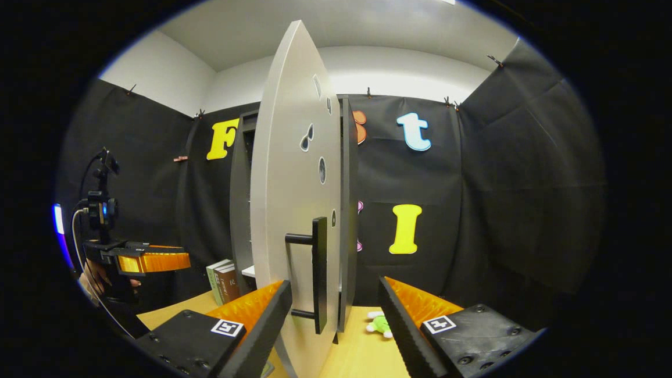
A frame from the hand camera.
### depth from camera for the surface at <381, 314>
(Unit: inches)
22.7 inches from the camera.

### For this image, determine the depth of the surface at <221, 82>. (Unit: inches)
The surface at <221, 82> sits about 46.5 inches away.

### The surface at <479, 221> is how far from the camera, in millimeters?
Depth: 714 millimeters.

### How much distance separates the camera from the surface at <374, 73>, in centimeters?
About 108.0 centimeters.

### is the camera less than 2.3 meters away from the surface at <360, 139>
Yes.

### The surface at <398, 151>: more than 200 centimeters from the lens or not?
No.

